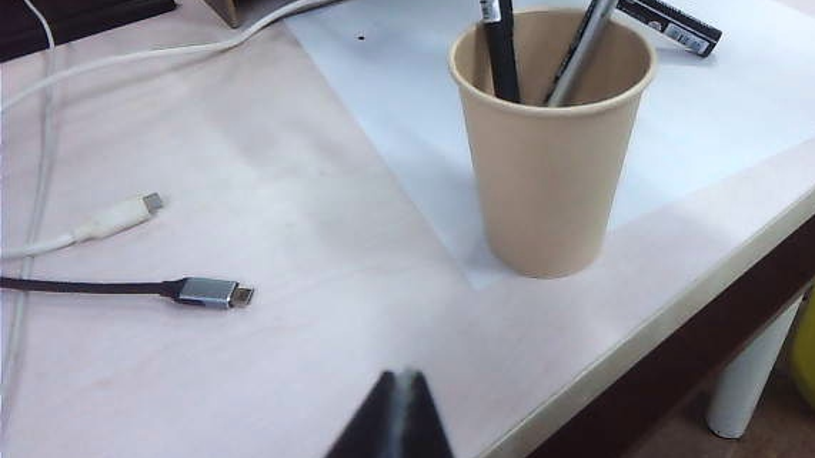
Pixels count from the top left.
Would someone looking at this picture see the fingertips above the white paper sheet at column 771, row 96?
No.
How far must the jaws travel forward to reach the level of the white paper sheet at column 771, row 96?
271 mm.
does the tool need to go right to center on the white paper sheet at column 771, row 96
Yes.
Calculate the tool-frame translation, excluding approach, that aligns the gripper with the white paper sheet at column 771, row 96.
Right 179 mm / down 81 mm.
